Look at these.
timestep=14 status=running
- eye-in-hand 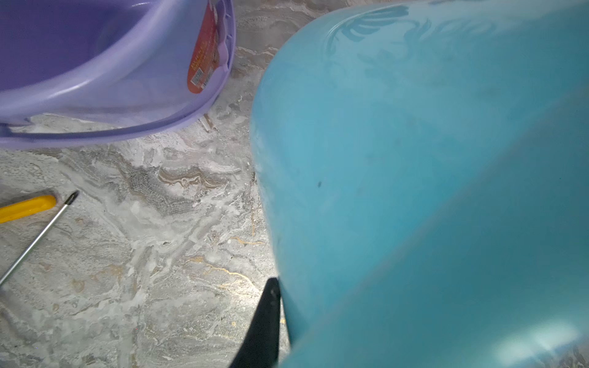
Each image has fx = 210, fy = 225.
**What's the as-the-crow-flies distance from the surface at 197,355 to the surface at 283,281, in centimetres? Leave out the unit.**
24.7

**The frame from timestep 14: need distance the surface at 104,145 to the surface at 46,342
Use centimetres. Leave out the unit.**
22.8

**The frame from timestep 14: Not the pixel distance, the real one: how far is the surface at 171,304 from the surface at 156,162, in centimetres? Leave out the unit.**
16.7

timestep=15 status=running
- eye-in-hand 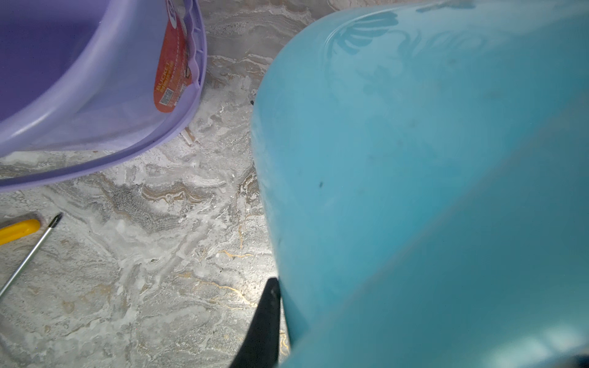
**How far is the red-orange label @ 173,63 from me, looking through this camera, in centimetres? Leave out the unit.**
16.1

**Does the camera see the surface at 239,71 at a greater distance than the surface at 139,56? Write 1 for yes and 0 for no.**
1

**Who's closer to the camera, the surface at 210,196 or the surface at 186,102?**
surface at 186,102

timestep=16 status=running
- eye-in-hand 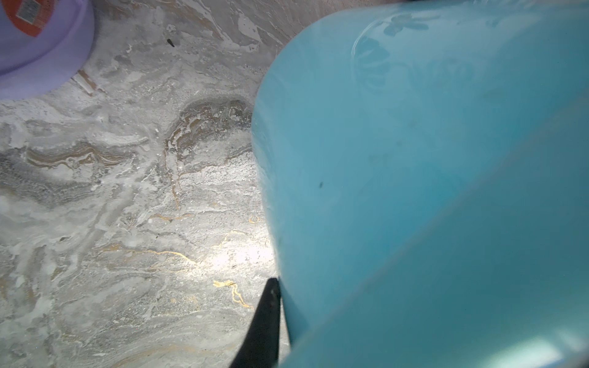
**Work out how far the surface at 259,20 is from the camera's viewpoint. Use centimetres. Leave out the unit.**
26.0

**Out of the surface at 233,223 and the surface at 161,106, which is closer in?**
surface at 161,106

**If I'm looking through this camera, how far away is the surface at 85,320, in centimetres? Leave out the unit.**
22.6

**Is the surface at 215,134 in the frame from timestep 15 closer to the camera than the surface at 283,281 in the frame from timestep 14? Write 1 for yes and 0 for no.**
0

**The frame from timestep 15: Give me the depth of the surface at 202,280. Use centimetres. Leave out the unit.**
26.2

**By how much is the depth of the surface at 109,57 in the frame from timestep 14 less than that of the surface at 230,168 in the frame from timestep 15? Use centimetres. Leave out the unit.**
17.3

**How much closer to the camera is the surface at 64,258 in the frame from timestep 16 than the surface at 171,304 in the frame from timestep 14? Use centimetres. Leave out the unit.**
4.4

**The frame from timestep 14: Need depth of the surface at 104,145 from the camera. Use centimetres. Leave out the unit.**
25.4

